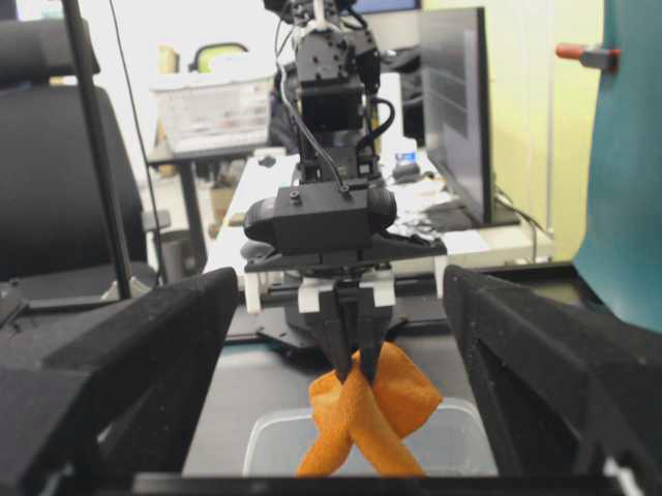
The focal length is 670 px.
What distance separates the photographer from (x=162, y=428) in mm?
124

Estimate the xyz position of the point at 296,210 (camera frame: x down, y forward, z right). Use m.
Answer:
(-0.028, 0.403, -0.018)

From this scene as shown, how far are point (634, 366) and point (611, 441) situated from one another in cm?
1.0

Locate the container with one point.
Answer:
(279, 435)

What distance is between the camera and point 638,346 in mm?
93

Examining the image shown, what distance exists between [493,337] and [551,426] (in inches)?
0.85

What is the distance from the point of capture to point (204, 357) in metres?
0.147

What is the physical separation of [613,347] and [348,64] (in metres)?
0.423

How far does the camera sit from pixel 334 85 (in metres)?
0.478

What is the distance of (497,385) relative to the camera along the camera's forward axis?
130 millimetres

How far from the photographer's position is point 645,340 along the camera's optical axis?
0.315 feet

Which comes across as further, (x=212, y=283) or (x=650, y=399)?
(x=212, y=283)

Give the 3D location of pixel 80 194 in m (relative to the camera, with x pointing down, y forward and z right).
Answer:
(-0.150, 1.614, -0.593)

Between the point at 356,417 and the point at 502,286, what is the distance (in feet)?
0.844

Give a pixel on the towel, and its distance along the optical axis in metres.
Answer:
[398, 399], 0.405 metres

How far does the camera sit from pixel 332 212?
15.62 inches

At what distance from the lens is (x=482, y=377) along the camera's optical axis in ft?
0.447

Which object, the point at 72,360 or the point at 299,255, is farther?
the point at 299,255

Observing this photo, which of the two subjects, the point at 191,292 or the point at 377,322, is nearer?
the point at 191,292
